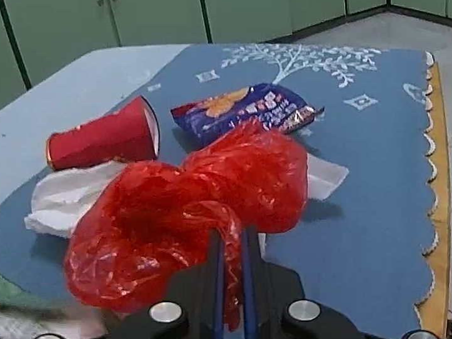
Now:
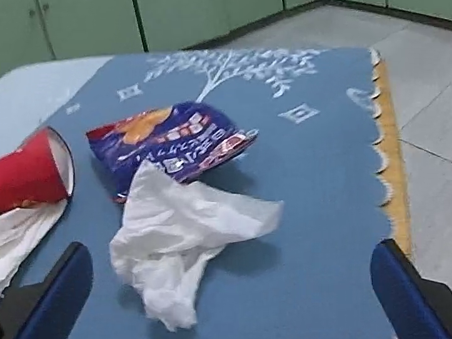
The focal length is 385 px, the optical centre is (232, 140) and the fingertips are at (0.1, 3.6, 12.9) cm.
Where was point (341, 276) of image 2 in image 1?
[390, 231]
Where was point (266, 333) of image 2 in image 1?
[327, 271]
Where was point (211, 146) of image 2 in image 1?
[285, 116]
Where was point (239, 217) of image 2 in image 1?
[308, 177]
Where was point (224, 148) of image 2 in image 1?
[296, 118]
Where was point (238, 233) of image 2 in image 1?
[307, 191]
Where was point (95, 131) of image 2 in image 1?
[179, 108]
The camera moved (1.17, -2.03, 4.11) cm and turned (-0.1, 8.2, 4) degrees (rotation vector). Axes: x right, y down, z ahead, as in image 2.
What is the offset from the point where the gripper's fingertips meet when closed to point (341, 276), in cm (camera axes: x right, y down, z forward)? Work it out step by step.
In image 1: (390, 231)
Lens distortion: large, but it has little effect on this depth
Corrected for the turn = (390, 231) rotated by (0.1, -8.2, -4) degrees = (334, 217)
Parallax in y = 217 - 276 = -59 px
Pixels from centre = 217 - 140 = 77 px
Depth = (focal length · move down - pixels from centre · move ahead) / parallax = (385 · (-2.03) - 77 · 4.11) / (-59) = (-781.55 - 316.47) / (-59) = -1098.02 / (-59) = 18.6 cm
Right of the camera ≈ 5.6 cm
Down from the camera ≈ 7.1 cm
Offset = (right, down, depth) - fingertips = (5.6, 7.1, 18.6) - (0.1, 3.6, 12.9) = (5.5, 3.5, 5.7) cm
Between the fingers? no
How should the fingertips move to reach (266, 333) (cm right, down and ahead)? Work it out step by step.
In image 1: (327, 271)
Lens distortion: too large to triangulate
Depth by eye ≈ 15.7 cm
Right of the camera ≈ 1.5 cm
Down from the camera ≈ 8.7 cm
Offset = (right, down, depth) - fingertips = (1.5, 8.7, 15.7) - (0.1, 3.6, 12.9) = (1.4, 5.1, 2.8) cm
Between the fingers? no
